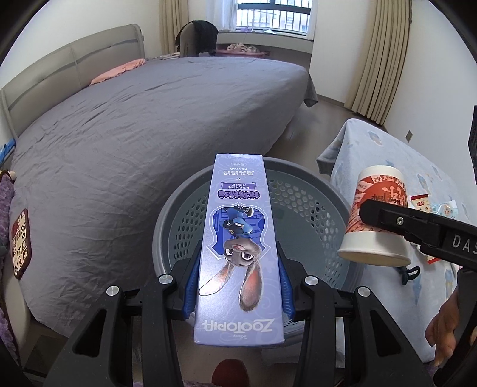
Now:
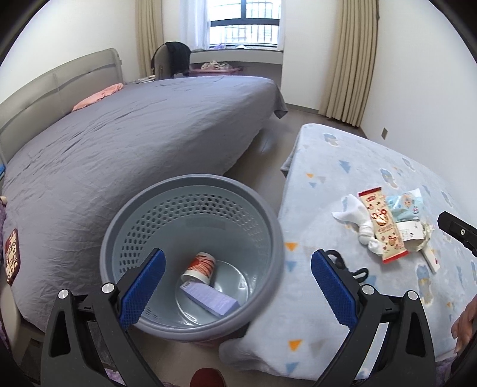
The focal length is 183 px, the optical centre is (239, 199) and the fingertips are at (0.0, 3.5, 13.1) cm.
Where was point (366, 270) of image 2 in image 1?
[418, 268]
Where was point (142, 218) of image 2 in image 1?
[198, 201]
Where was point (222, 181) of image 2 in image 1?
[288, 165]
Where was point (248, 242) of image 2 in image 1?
[308, 234]
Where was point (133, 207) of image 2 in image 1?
[192, 188]
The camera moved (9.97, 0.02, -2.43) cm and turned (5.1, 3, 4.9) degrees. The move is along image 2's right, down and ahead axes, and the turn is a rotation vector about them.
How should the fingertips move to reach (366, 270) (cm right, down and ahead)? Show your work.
Same point in image 1: (418, 268)
Lens distortion: too large to triangulate
Depth by eye ≈ 18.6 cm
Right of the camera ≈ 16.9 cm
Down from the camera ≈ 9.5 cm
From the fingertips = (right, down, depth) - fingertips = (16.9, 9.5, 18.6) - (0.0, 3.5, 13.1) = (16.9, 6.0, 5.5) cm
Would the fingertips close on that exact spot? no
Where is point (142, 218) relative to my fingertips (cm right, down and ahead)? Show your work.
Same point in image 1: (198, 201)
Lens distortion: too large to triangulate
Depth by eye ≈ 30.4 cm
Right of the camera ≈ -17.8 cm
Down from the camera ≈ 3.4 cm
From the fingertips = (right, down, depth) - fingertips = (-17.8, 3.4, 30.4) - (0.0, 3.5, 13.1) = (-17.8, -0.1, 17.3) cm
Would the fingertips close on that exact spot? no
